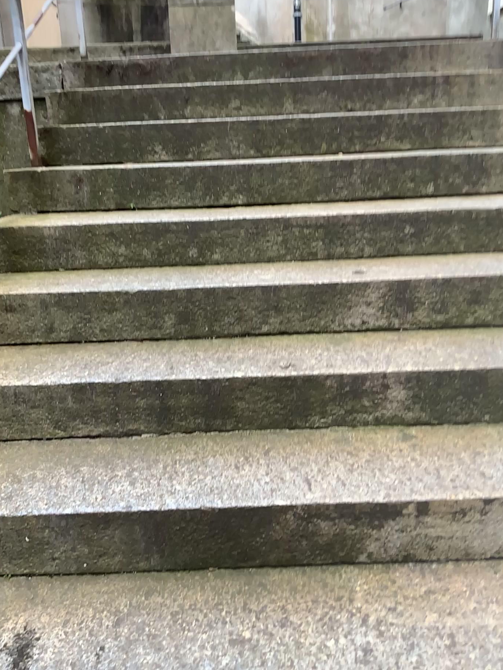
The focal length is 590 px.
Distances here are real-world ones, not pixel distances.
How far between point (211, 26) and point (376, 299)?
345 centimetres

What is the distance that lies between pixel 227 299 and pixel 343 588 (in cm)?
87

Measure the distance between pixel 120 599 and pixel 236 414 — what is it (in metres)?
0.52

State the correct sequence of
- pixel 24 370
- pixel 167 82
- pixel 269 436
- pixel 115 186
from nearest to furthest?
pixel 269 436
pixel 24 370
pixel 115 186
pixel 167 82

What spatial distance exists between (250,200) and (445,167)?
826 mm

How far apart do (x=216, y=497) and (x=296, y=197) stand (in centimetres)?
138

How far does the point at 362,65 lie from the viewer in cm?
287

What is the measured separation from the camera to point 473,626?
3.71 feet

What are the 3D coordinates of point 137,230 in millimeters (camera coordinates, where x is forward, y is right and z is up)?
(2082, -407, 372)

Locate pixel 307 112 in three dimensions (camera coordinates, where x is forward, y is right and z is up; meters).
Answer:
(2.67, 0.26, 1.03)

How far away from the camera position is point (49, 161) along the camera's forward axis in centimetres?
248

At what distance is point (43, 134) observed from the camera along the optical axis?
2.55m

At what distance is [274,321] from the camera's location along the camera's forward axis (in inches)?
69.8

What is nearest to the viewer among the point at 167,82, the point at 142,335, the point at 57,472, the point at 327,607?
the point at 327,607

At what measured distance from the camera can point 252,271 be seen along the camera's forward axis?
75.2 inches

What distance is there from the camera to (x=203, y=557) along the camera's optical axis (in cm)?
132

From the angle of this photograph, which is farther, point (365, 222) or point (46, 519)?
point (365, 222)

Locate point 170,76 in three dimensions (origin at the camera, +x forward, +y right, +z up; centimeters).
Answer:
(287, -40, 128)

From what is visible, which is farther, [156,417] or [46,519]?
[156,417]

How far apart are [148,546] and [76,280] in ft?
2.96

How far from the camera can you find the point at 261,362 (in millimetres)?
1625

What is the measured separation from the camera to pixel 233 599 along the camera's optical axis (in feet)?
4.05
